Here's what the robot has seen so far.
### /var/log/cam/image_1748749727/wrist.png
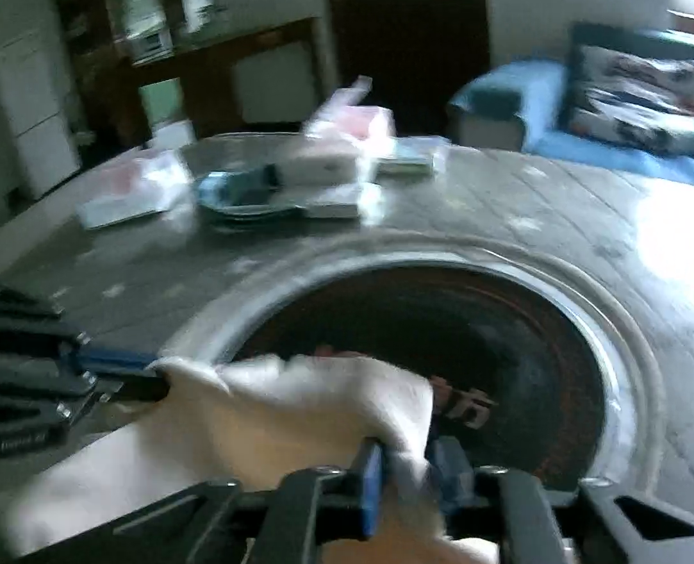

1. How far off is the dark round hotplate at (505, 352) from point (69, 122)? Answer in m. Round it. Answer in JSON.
{"value_m": 4.73}
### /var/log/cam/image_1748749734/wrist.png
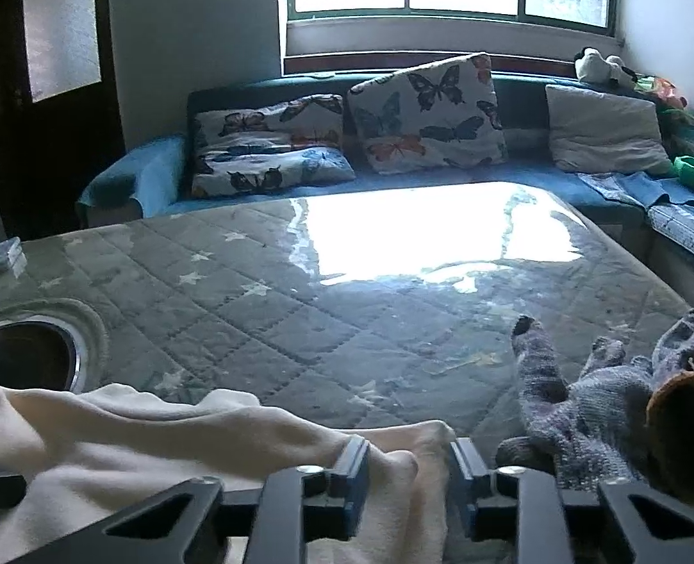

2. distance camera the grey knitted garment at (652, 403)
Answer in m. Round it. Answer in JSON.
{"value_m": 0.17}
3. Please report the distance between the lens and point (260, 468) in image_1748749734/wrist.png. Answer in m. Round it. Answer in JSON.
{"value_m": 0.20}
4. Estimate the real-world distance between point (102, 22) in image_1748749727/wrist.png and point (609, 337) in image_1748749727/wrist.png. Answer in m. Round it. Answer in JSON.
{"value_m": 4.64}
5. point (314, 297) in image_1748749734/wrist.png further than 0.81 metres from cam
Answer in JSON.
{"value": false}
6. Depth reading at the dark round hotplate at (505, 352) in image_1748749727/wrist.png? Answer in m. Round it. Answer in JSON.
{"value_m": 0.26}
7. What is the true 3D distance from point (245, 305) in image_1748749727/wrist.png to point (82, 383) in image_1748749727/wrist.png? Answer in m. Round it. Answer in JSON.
{"value_m": 0.16}
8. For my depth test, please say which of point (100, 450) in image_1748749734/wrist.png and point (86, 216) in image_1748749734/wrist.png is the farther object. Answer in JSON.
{"value": "point (86, 216) in image_1748749734/wrist.png"}
